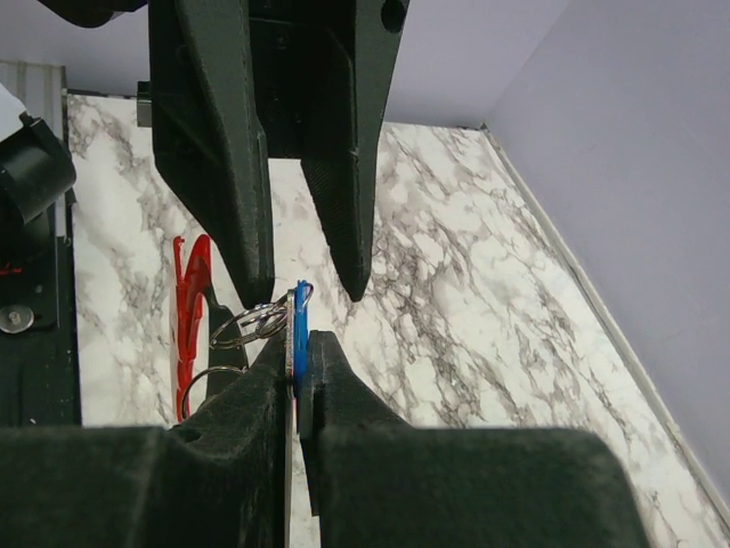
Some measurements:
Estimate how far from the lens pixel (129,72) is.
Around 26.1 inches.
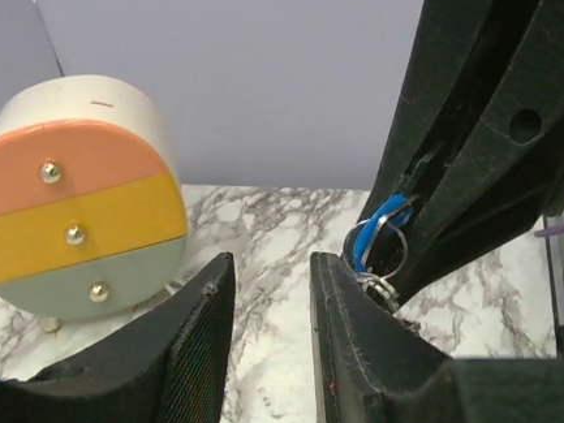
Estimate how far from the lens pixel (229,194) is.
Around 34.8 inches.
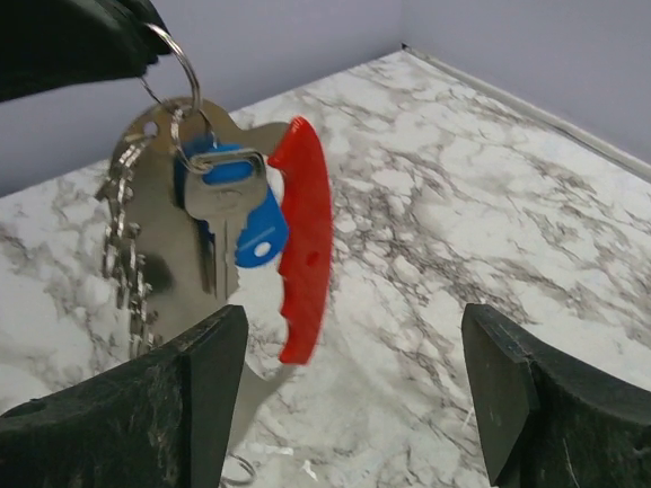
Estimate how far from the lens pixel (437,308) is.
Around 18.1 inches.
